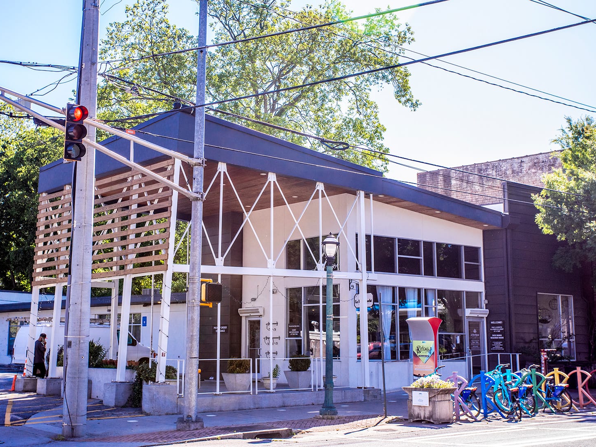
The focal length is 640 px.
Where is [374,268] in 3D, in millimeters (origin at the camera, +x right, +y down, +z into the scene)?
(2736, 1624, 23035)

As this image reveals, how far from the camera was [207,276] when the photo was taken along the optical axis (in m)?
25.2

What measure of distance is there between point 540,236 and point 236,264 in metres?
13.4

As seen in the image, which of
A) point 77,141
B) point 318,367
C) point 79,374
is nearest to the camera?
point 77,141

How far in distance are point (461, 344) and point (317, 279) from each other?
23.7 ft

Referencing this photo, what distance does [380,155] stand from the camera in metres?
36.3

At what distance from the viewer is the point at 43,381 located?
20.1 meters

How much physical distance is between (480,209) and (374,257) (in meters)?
5.47

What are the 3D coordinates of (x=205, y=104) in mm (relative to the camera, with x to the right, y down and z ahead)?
(-2104, -2713, 14773)

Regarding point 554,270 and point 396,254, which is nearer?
point 396,254

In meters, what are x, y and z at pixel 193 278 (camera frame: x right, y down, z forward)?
(-2.32, 1.22, 14.39)

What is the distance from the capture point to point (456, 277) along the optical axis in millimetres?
26199

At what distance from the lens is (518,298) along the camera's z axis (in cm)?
2652

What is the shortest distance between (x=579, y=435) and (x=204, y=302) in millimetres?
8132

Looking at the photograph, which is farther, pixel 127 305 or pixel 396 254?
pixel 396 254

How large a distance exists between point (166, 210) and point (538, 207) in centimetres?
1712

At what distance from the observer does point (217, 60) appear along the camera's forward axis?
35.8m

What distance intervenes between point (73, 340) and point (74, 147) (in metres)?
4.40

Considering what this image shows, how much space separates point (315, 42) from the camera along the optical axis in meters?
35.5

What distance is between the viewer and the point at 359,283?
20949mm

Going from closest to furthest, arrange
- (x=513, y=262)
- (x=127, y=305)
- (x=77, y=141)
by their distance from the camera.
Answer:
(x=77, y=141) → (x=127, y=305) → (x=513, y=262)

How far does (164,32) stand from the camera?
35579 millimetres

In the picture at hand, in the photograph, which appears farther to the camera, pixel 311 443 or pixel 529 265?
pixel 529 265
